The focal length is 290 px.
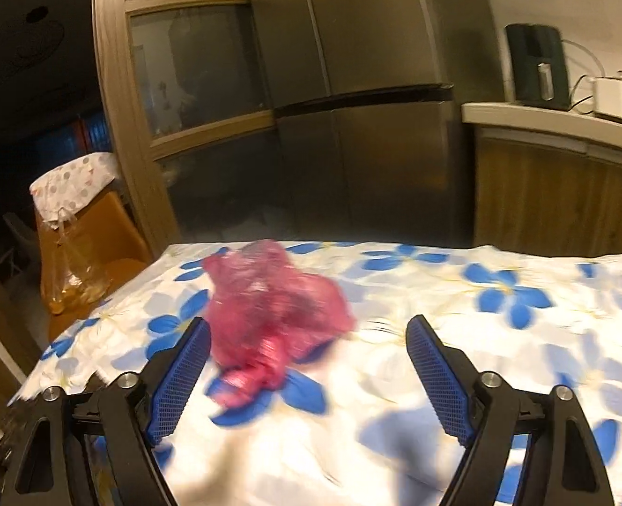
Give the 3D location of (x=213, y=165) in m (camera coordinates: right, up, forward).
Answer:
(-0.375, 0.336, 1.040)

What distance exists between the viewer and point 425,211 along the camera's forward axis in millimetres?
738

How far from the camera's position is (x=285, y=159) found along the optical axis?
112.9 centimetres

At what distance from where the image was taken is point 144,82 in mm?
770

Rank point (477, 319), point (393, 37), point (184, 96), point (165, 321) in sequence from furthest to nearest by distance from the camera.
point (184, 96) > point (393, 37) > point (165, 321) > point (477, 319)

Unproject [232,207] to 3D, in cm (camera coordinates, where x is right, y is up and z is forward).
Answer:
(-32.2, 18.4, 115.0)

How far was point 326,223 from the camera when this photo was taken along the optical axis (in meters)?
1.105

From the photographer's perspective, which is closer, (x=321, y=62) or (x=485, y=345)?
(x=485, y=345)

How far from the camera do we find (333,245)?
380 millimetres

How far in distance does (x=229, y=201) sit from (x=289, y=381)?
1.035 metres

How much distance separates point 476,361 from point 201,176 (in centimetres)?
107.0

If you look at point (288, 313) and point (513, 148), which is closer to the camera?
point (288, 313)

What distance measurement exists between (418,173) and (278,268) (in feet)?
2.082

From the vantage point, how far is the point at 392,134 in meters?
0.701

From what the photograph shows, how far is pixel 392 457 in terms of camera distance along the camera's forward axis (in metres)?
0.129

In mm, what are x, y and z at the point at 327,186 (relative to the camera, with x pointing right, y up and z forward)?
(57, 233, 1005)

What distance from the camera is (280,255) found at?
0.190m

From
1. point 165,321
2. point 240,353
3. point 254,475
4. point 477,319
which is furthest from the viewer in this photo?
point 165,321

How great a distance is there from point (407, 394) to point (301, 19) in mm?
995

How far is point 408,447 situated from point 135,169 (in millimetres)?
1048

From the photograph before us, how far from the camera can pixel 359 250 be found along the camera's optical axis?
0.352 meters

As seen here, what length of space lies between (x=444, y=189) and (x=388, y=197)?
0.183 metres

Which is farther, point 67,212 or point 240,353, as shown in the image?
point 67,212
